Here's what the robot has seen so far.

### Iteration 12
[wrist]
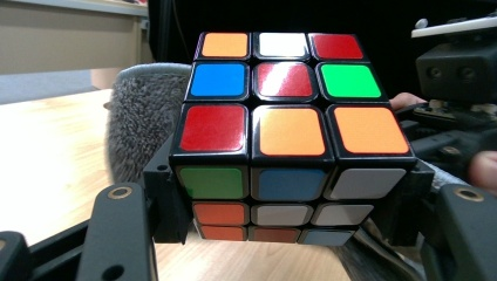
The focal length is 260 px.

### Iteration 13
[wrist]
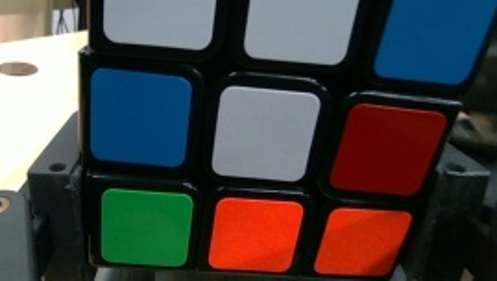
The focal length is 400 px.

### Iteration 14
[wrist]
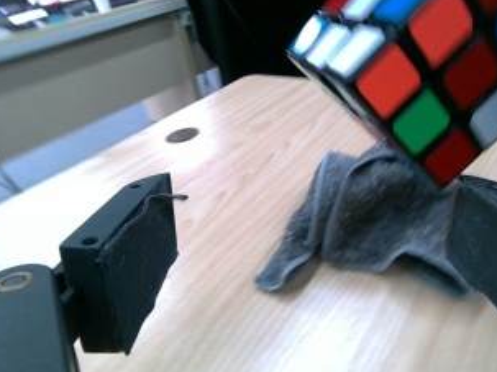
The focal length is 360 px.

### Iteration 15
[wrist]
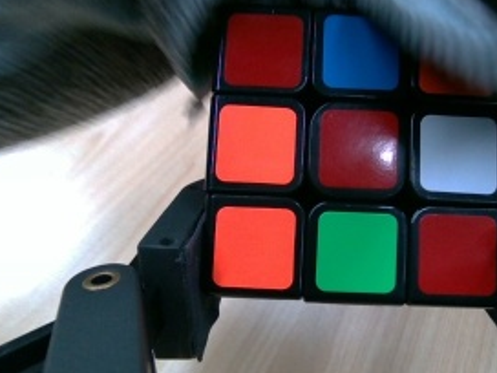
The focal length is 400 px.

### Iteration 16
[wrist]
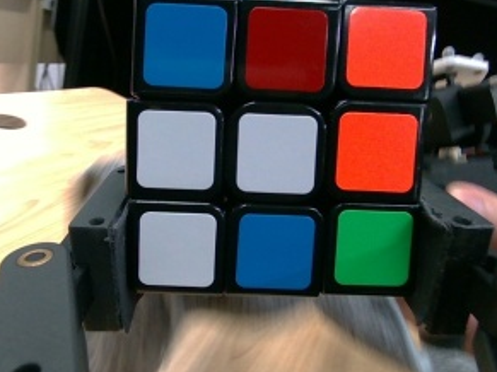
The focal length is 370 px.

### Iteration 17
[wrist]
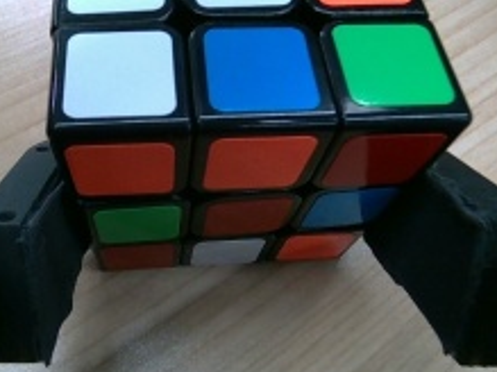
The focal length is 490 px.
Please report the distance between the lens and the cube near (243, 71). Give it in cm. 6.2 cm.
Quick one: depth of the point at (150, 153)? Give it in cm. 6.1 cm.
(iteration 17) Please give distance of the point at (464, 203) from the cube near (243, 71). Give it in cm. 3.6 cm.
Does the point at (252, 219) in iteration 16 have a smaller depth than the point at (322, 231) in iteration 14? Yes.
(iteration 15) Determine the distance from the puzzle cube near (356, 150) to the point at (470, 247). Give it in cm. 3.1 cm.
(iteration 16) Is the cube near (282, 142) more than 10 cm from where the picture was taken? No.
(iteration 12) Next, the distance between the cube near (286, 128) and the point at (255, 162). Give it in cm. 1.4 cm.
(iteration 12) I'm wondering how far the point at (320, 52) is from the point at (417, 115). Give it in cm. 12.2 cm.
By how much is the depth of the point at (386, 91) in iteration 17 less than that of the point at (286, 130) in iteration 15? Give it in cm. 2.2 cm.
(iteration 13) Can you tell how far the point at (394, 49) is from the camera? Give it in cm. 7.2 cm.
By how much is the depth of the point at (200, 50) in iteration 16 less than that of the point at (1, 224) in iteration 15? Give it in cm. 19.7 cm.
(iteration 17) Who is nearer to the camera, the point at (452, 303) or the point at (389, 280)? The point at (452, 303).
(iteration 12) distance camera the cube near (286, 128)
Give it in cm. 7.3 cm.
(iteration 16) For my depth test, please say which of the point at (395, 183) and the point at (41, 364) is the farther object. The point at (395, 183).
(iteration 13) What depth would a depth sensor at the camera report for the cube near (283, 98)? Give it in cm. 7.3 cm.
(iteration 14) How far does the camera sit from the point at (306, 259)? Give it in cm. 25.8 cm.
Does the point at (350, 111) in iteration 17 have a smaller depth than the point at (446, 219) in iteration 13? Yes.
